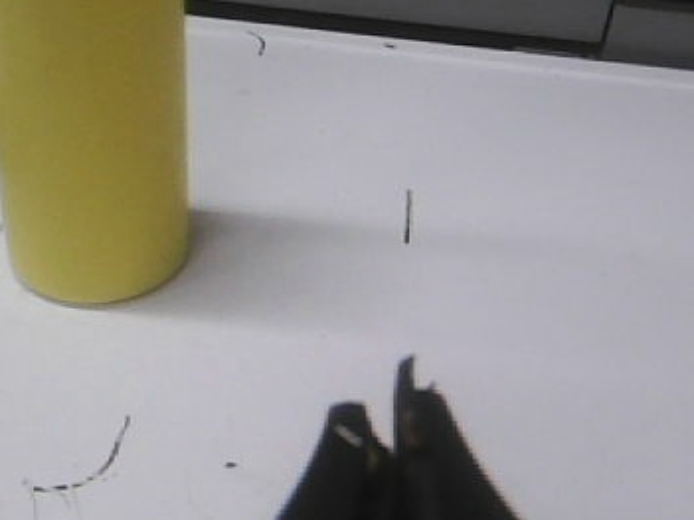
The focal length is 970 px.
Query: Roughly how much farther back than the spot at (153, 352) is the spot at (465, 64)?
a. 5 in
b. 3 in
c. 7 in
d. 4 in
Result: c. 7 in
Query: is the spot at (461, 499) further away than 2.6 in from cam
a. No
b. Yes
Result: b. Yes
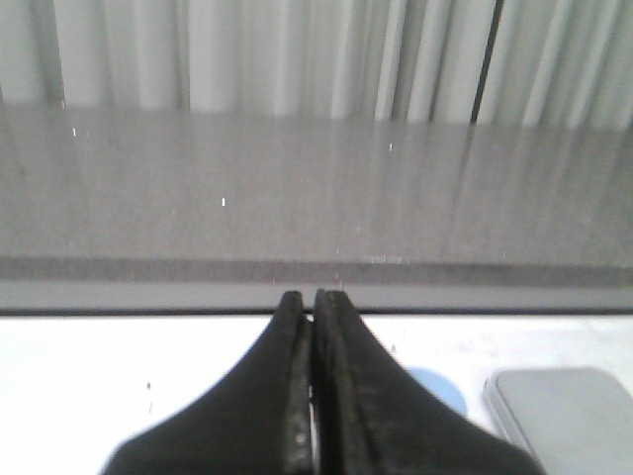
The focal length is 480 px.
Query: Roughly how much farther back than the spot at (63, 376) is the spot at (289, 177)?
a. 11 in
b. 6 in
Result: a. 11 in
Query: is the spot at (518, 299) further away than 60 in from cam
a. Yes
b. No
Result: b. No
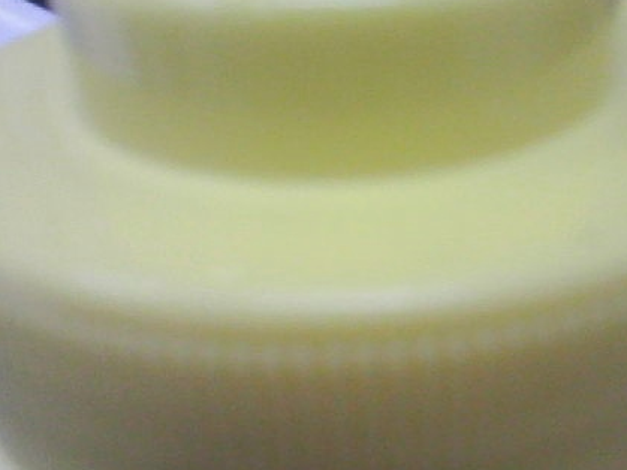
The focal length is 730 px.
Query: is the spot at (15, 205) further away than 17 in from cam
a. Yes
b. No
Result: b. No
